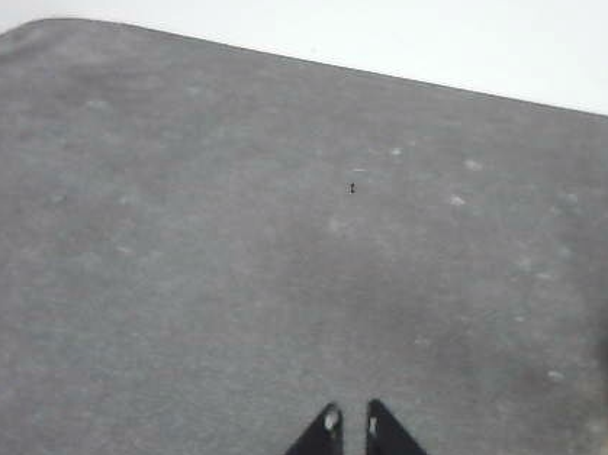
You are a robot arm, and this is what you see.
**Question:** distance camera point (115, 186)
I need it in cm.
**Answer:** I'd say 43.4 centimetres.

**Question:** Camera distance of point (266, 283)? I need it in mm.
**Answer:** Estimated at 361 millimetres.

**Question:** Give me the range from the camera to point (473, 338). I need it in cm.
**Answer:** Its depth is about 33.8 centimetres.

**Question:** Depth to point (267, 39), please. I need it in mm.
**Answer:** Point (267, 39) sits about 717 millimetres away.

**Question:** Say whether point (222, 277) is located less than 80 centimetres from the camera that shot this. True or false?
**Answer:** True

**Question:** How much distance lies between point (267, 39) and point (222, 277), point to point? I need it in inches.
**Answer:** Close to 16.6 inches.

